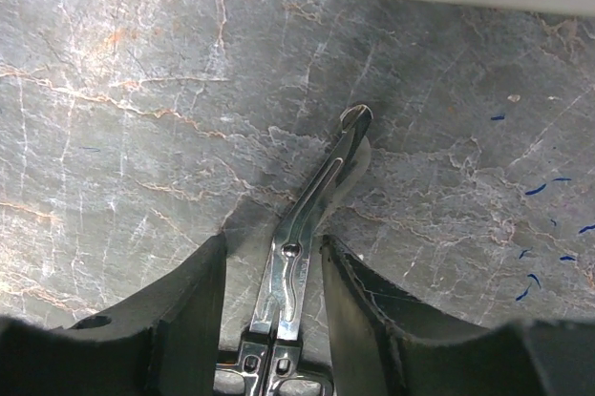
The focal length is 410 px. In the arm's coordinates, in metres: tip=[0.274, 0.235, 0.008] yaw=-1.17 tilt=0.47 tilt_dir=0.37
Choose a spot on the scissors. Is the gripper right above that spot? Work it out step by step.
Scissors: at (264, 362)
Where the gripper would land: (273, 240)
Gap right in the picture ≈ -0.005 m
Gap up in the picture ≈ -0.059 m
Picture right, in the arm's axes = (cos(yaw), sin(yaw)) = (cos(-1.17), sin(-1.17)) = (0.390, -0.921)
Picture up, in the arm's axes = (-sin(yaw), cos(yaw)) = (0.921, 0.390)
Move = gap right · picture right + gap up · picture up = -0.005 · (0.390, -0.921) + (-0.059) · (0.921, 0.390) = (-0.056, -0.018) m
Goal = tip + move = (0.274, 0.235) + (-0.056, -0.018) = (0.218, 0.217) m
Distance to move = √((-0.056)² + (-0.018)²) = 0.059 m
Lined up (within 0.02 m)? 0.059 ≥ 0.02, so no
